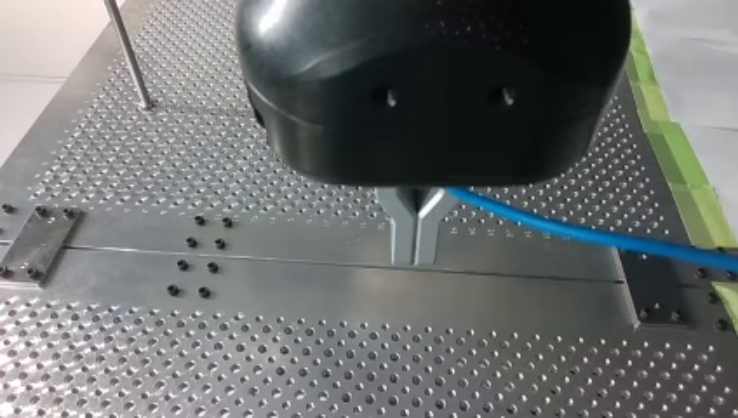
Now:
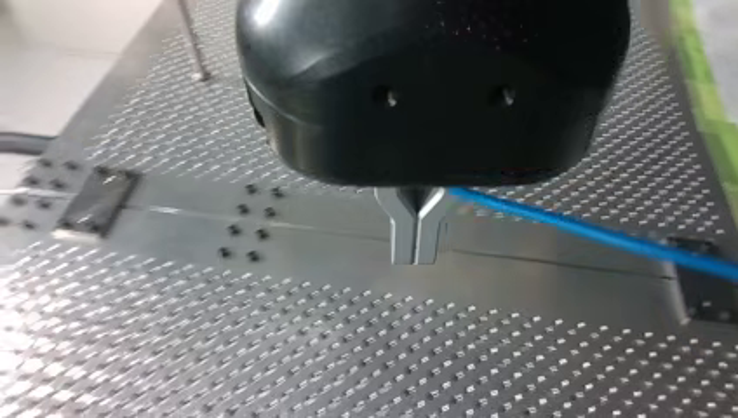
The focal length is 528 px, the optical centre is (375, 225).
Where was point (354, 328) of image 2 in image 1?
[312, 360]
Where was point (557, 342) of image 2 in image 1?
[517, 357]
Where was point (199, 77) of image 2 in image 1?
[144, 105]
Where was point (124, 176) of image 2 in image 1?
[67, 215]
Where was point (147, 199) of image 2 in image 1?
[91, 239]
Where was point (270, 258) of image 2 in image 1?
[223, 293]
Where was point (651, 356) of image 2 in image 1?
[609, 364]
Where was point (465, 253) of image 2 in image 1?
[422, 272]
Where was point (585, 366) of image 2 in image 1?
[545, 380]
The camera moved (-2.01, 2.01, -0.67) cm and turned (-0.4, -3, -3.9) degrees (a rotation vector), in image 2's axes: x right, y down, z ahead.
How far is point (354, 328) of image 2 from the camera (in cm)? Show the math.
In image 1: (312, 360)
Lens distortion: small
With the camera's turn undone = (312, 360) rotated by (0.4, 3, 3.9) degrees = (331, 352)
Parallax in y = 352 − 328 = 24 px
Pixels from centre = 352 − 225 = 127 px
Depth = (focal length × move down − pixels from centre × move ahead) / parallax = (528 × 2.01 − 127 × (-0.67)) / 24 = (1061.28 − (-85.09)) / 24 = 1146.37 / 24 = 47.8 cm
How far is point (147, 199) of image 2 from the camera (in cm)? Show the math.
In image 1: (91, 239)
Lens distortion: small
With the camera's turn undone = (91, 239) rotated by (0.4, 3, 3.9) degrees = (126, 217)
Parallax in x = 126 − 147 = -21 px
Pixels from centre = 126 − 375 = -249 px
Depth = (focal length × move right − pixels from centre × move ahead) / parallax = (528 × (-2.01) − (-249) × (-0.67)) / (-21) = (-1061.28 − 166.83) / (-21) = -1228.11 / (-21) = 58.5 cm
